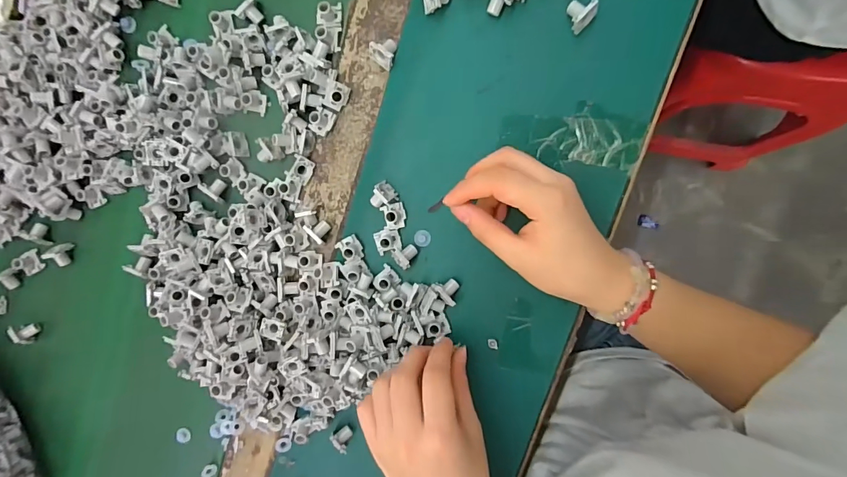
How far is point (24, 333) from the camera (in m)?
0.39
